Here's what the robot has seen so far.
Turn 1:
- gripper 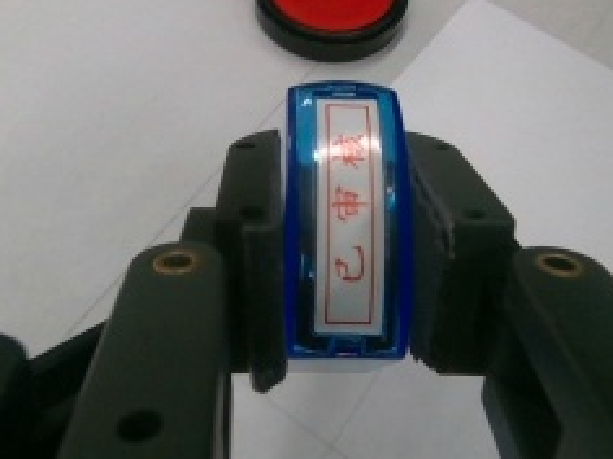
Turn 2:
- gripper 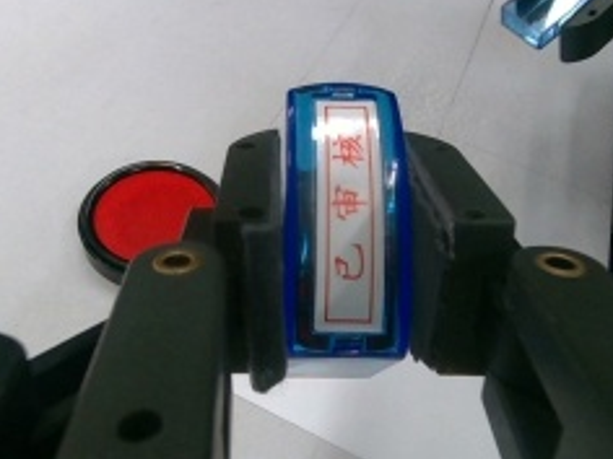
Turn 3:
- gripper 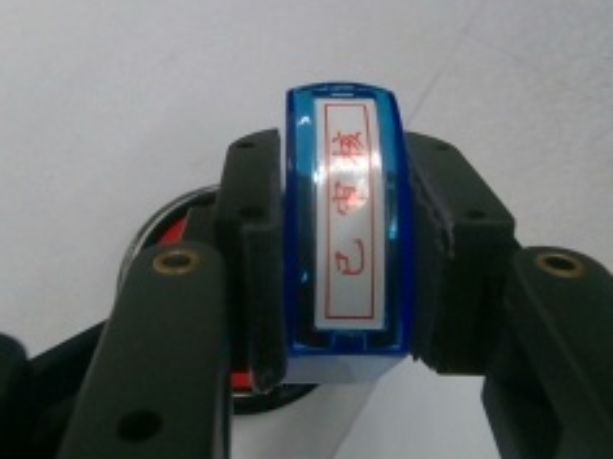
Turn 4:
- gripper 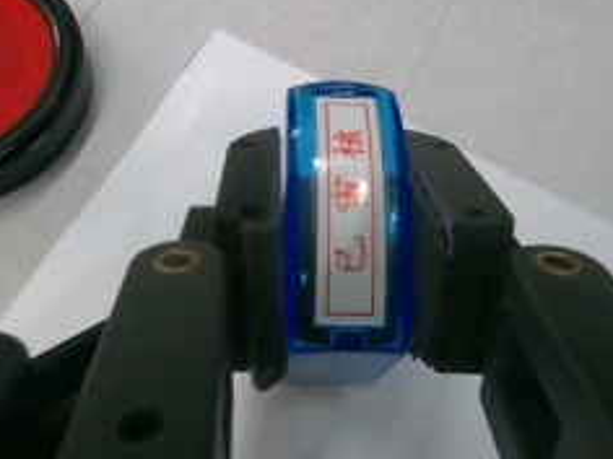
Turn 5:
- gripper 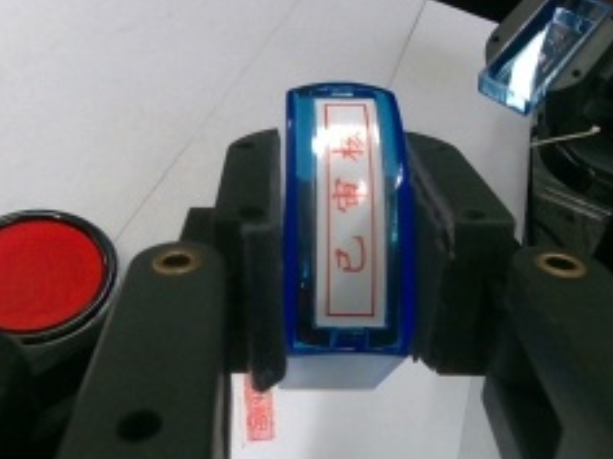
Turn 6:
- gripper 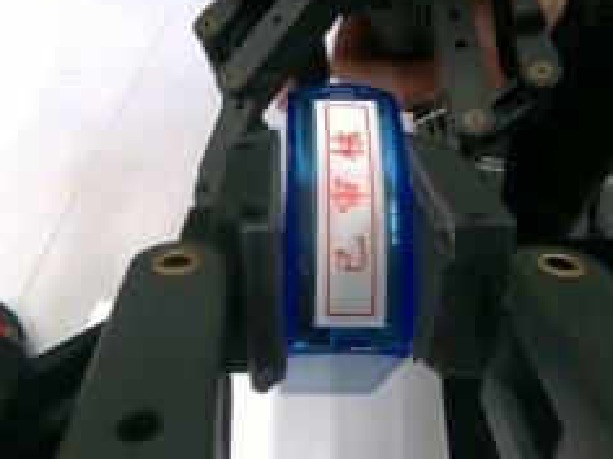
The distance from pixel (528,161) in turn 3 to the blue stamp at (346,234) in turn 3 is 5.8 inches.
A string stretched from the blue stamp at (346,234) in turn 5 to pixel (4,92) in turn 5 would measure 11.6 inches.
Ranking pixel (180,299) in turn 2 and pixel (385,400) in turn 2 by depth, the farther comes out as pixel (385,400) in turn 2.
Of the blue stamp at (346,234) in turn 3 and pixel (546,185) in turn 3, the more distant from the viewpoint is pixel (546,185) in turn 3.
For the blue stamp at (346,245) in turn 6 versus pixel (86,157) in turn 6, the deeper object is pixel (86,157) in turn 6.
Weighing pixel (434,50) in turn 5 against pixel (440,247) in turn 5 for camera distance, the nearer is pixel (440,247) in turn 5.
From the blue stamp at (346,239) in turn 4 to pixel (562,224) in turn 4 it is 3.6 inches.
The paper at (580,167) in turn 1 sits 9.1 inches from the camera.
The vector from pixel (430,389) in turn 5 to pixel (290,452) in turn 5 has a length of 2.9 inches.
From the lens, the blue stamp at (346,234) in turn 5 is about 3.5 inches away.
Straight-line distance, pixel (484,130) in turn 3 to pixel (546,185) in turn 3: 1.2 inches.
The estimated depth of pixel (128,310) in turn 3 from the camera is 2.6 inches.
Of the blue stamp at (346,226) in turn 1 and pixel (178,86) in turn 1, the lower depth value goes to the blue stamp at (346,226) in turn 1.
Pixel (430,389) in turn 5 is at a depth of 10.1 inches.
